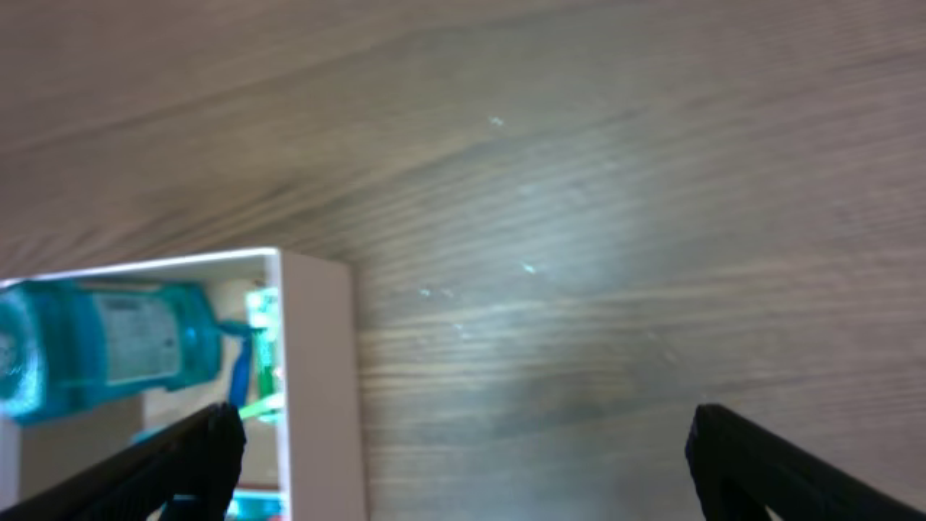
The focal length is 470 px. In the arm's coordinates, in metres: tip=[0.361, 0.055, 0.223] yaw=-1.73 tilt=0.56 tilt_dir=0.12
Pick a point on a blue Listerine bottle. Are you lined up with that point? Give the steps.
Blue Listerine bottle: at (104, 340)
Going straight down, the gripper lands at: (517, 346)
Gap right in the image: about -0.233 m
Gap up in the image: about 0.005 m
Image right, in the arm's axes = (cos(yaw), sin(yaw)) = (cos(-1.73), sin(-1.73)) = (-0.159, -0.987)
Image up, in the arm's axes = (-sin(yaw), cos(yaw)) = (0.987, -0.159)
Move = gap right * image right + gap up * image up = -0.233 * (-0.159, -0.987) + 0.005 * (0.987, -0.159) = (0.042, 0.229) m
New position = tip + move = (0.361, 0.055) + (0.042, 0.229) = (0.403, 0.284) m
Distance to move = sqrt(0.042^2 + 0.229^2) = 0.233 m
Lined up (within 0.02 m)? 0.233 >= 0.02, so no
